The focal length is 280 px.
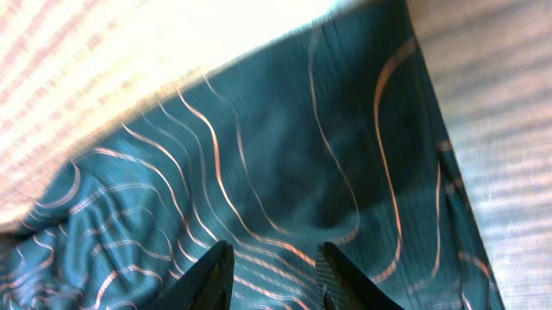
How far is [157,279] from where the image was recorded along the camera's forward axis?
16.6 cm

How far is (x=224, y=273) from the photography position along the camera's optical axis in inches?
3.40

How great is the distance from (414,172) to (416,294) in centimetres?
6.1

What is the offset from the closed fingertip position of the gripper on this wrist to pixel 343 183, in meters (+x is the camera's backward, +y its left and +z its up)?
(-0.013, -0.027, 0.023)

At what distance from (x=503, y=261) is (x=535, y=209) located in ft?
0.087

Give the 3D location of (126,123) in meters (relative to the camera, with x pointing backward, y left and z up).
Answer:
(-0.120, 0.063, 0.013)

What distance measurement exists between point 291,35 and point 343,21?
0.016 metres

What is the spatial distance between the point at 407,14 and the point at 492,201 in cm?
7.1

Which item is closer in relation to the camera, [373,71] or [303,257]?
[373,71]

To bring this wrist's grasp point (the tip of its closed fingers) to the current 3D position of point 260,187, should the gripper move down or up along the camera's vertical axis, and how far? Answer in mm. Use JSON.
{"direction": "up", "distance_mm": 21}

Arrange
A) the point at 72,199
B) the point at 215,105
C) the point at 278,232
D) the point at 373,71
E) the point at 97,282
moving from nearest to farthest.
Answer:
the point at 373,71 < the point at 215,105 < the point at 278,232 < the point at 72,199 < the point at 97,282

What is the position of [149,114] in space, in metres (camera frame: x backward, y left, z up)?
(-0.115, 0.051, 0.016)

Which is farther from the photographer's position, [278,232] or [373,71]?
[278,232]

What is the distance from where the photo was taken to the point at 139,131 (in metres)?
0.121

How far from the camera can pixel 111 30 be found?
100 mm

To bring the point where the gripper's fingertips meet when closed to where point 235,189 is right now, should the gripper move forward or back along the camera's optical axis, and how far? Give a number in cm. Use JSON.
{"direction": "forward", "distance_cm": 2.9}

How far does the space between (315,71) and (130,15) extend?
0.066 m

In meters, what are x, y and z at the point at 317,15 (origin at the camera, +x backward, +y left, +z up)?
(-0.082, -0.013, 0.041)

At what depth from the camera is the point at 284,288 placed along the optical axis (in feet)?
0.470

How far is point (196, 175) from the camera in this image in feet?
0.415

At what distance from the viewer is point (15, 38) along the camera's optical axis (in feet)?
0.368

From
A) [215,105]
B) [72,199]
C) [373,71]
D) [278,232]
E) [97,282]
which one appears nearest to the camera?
[373,71]

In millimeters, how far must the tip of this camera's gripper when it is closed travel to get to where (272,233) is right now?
34

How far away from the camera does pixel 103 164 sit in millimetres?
137

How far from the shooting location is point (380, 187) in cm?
10.4

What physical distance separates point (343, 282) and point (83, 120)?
127mm
